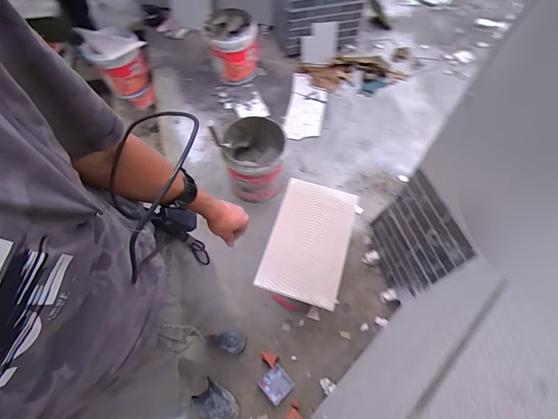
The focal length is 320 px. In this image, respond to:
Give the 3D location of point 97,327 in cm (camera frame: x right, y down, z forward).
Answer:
(-18.2, 11.8, 32.1)

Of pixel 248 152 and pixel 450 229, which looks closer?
pixel 450 229

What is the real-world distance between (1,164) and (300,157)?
1.730m

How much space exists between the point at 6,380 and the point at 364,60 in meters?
2.468

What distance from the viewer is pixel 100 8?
1.976 m

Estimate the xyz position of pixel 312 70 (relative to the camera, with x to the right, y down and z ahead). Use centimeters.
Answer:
(23.2, -95.1, 219.5)

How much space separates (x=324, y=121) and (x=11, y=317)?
193.6 centimetres

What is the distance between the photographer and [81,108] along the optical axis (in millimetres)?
266

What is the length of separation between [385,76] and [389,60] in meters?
0.194

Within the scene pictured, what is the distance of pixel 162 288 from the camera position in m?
0.471

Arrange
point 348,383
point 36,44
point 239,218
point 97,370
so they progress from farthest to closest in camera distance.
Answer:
point 348,383 > point 239,218 > point 97,370 > point 36,44

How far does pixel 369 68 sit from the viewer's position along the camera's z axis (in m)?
2.220

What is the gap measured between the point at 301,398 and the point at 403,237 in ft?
2.476

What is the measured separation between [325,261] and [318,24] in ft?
5.648

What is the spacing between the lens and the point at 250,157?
1680mm

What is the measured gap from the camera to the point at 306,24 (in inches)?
84.95

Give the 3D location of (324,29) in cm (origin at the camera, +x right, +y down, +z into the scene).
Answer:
(31.2, -123.1, 218.5)

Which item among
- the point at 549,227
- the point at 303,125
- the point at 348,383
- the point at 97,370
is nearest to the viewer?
the point at 97,370

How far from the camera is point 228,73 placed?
212.4 centimetres

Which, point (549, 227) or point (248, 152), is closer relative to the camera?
point (549, 227)

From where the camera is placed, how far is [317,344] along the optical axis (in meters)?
1.389

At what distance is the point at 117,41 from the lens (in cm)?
209.9

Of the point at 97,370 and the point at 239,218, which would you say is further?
the point at 239,218
